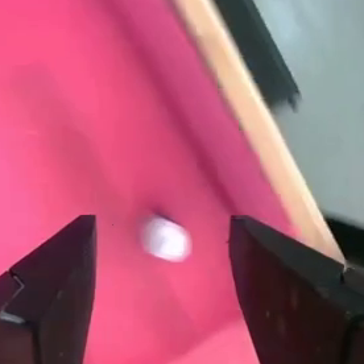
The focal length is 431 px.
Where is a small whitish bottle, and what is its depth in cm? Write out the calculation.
Location: (165, 237)
Endpoints: (160, 257), (172, 222)
Apparent size = sqrt((172 - 160)^2 + (257 - 222)^2) = 37 px
Actual size: about 1.8 cm
Depth = focal length * actual size / apparent size = 431 * 1.8 / 37 = 21.0 cm
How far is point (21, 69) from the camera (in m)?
0.23
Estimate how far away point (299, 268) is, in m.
0.08
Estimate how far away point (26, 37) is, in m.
0.23
